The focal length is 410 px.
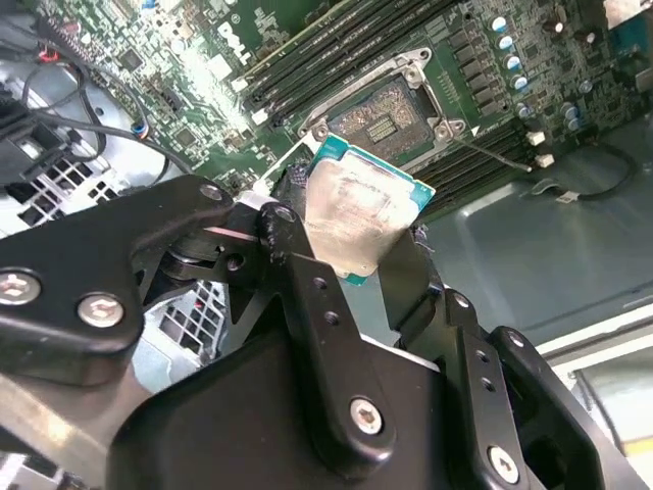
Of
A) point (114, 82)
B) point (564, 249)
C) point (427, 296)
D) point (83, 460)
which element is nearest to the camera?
point (83, 460)

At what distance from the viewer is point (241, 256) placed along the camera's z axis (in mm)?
109

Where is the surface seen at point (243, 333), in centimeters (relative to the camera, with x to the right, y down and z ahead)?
(-1.9, 2.2, 9.7)

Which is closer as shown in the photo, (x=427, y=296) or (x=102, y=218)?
(x=102, y=218)

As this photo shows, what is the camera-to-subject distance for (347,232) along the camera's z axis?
0.492 feet

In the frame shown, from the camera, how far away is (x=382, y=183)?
0.14 metres

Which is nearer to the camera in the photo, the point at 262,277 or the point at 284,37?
the point at 262,277

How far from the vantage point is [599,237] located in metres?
0.23

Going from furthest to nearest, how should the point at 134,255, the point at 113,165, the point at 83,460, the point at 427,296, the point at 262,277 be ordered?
the point at 113,165 > the point at 427,296 > the point at 262,277 > the point at 134,255 > the point at 83,460

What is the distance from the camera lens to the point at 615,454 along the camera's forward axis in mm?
85

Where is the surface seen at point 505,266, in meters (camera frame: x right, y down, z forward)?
(0.117, 0.015, 0.260)

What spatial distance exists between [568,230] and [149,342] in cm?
30.1

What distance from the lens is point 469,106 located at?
0.907 ft

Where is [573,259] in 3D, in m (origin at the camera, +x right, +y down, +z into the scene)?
(0.146, 0.010, 0.235)

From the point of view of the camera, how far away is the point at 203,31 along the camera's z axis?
0.25 m

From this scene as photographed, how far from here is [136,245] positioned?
76 mm

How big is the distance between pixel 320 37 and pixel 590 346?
0.749 feet

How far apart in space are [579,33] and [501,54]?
0.04m

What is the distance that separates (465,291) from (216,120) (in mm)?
206

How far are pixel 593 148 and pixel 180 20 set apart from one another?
290 millimetres

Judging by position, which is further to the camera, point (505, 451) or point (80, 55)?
point (80, 55)

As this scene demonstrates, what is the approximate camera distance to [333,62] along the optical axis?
0.26 meters
